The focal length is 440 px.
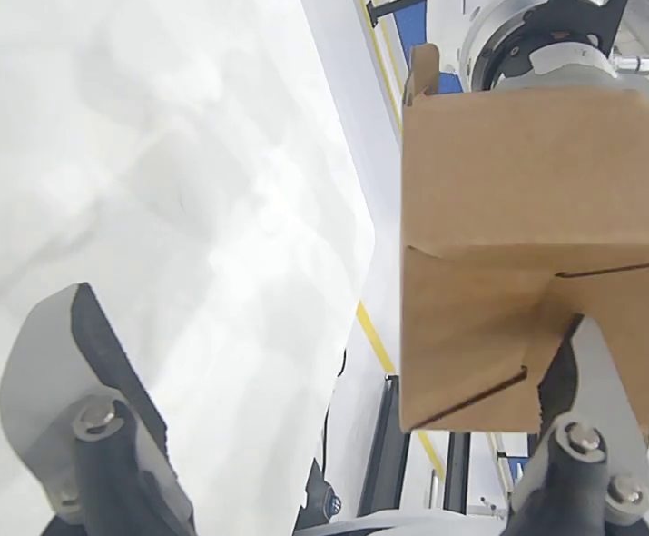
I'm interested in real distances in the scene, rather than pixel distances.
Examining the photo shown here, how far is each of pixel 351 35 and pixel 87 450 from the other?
108.42 inches

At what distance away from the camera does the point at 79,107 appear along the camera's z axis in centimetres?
25.3

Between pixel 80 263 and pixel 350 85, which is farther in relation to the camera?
pixel 350 85

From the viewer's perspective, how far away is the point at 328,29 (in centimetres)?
217.7

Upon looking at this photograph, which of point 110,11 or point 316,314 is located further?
point 316,314

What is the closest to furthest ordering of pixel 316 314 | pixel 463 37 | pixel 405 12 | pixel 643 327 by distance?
pixel 643 327, pixel 463 37, pixel 316 314, pixel 405 12

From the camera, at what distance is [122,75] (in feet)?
0.926

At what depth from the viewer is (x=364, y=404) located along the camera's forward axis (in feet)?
6.705

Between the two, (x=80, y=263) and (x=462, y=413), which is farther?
(x=80, y=263)

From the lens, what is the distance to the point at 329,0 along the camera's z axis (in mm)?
2245

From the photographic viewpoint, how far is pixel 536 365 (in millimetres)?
116

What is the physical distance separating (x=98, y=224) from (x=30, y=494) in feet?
0.469

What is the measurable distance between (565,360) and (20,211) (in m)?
0.242

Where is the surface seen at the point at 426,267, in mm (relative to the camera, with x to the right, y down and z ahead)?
(22, 0, 95)

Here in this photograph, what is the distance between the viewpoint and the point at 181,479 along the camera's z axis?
28.7 cm

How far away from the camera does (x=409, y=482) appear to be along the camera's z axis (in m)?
2.375

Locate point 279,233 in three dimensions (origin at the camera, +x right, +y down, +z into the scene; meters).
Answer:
(-0.045, -0.034, 0.440)

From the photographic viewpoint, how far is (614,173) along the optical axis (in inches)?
4.01

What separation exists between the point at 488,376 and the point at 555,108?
84 mm

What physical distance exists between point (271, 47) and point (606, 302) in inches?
17.54

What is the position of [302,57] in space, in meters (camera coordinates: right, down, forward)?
(-0.025, -0.244, 0.520)

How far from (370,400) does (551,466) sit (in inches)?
83.90

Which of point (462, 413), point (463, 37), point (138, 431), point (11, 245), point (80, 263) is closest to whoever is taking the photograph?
point (138, 431)
